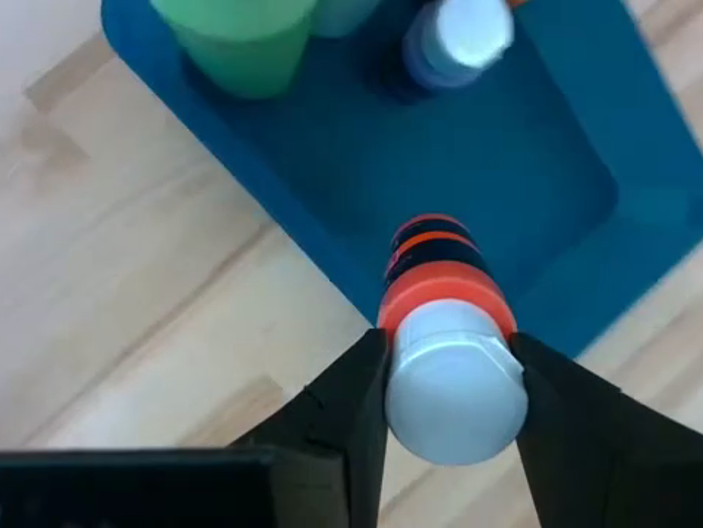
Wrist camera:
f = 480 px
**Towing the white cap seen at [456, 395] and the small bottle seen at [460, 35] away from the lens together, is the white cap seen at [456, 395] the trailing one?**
yes

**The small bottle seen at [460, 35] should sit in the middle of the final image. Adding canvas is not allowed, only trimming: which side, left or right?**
left

